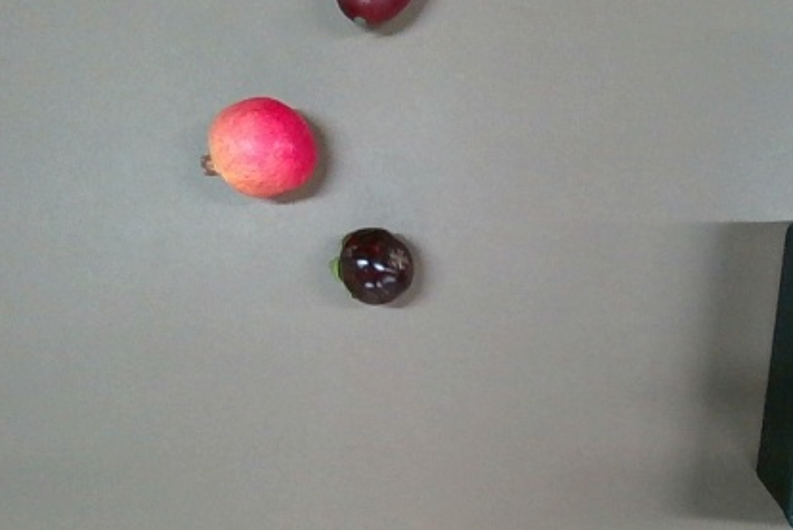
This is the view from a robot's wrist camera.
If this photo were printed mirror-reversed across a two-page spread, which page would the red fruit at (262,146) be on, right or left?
right
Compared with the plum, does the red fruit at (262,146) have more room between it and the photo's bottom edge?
yes
